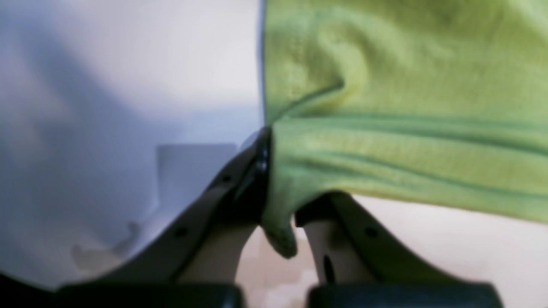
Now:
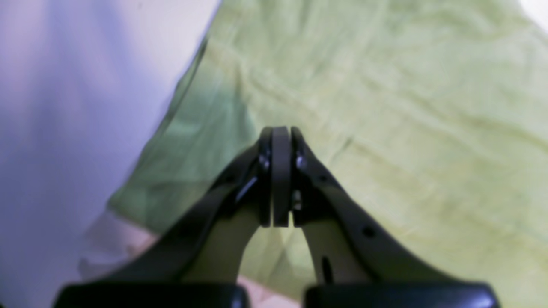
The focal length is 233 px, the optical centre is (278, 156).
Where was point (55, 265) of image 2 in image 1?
[30, 184]
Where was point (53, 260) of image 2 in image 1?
[25, 180]
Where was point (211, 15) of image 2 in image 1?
out of view
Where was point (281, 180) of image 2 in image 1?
moved
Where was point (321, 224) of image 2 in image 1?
on the gripper
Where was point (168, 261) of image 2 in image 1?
on the gripper
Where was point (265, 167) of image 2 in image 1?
on the gripper
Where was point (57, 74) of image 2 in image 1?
out of view
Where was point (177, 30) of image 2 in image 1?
out of view
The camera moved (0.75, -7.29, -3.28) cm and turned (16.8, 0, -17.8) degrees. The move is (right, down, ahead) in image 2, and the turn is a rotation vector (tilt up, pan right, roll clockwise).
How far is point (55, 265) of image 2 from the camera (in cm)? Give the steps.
Same point in image 1: (30, 184)
Lens distortion: too large to triangulate
Depth by eye ≈ 17.4 cm
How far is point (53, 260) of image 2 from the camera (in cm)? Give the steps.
Same point in image 1: (25, 180)
Lens distortion: too large to triangulate
Depth by eye ≈ 17.4 cm
